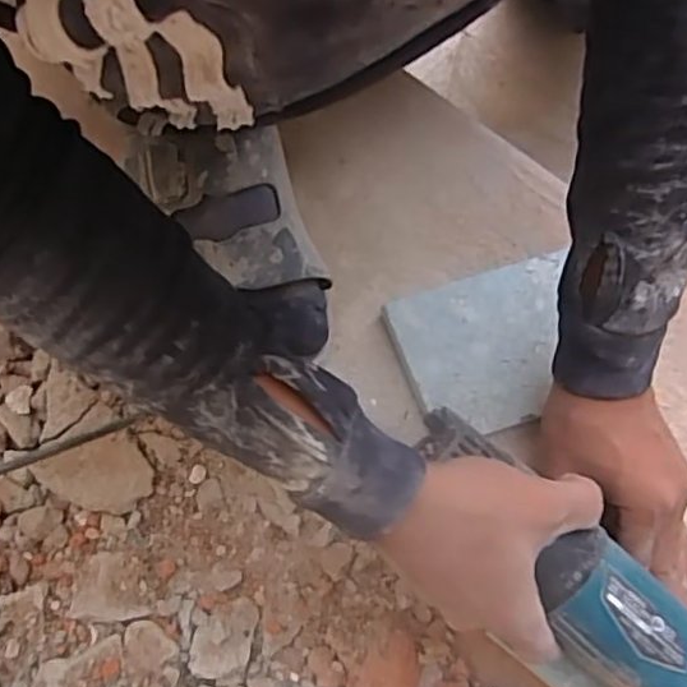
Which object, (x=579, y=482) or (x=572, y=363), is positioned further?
(x=572, y=363)

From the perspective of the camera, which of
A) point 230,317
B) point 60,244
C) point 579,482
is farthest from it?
point 579,482

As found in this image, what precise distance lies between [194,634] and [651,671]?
0.26m

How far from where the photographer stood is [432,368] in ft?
1.57

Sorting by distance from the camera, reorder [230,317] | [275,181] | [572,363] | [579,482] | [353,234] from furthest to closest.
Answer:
[353,234] > [275,181] > [572,363] > [579,482] > [230,317]

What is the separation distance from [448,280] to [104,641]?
1.054 feet

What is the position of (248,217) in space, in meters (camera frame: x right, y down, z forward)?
(-0.057, -0.075, 0.454)

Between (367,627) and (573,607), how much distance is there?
0.15 m

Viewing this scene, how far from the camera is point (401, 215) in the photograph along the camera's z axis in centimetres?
53.0

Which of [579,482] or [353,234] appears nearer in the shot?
[579,482]

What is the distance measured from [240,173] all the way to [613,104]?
0.20m

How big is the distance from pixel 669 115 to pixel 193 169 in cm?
25.0

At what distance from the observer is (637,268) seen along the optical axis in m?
0.37

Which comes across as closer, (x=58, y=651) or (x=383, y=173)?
(x=58, y=651)

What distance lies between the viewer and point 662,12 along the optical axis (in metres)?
0.32

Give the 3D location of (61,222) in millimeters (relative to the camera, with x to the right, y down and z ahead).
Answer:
(-105, -45, 278)

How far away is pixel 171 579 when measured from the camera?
47.9 cm

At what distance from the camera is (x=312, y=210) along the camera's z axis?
52.4cm

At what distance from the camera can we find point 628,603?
1.195 ft

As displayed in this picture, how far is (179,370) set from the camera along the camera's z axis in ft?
0.98

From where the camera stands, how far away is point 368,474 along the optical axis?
12.13 inches

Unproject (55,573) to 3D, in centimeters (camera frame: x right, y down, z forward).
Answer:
(-18.3, 14.6, 46.1)

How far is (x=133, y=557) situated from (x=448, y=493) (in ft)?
0.81
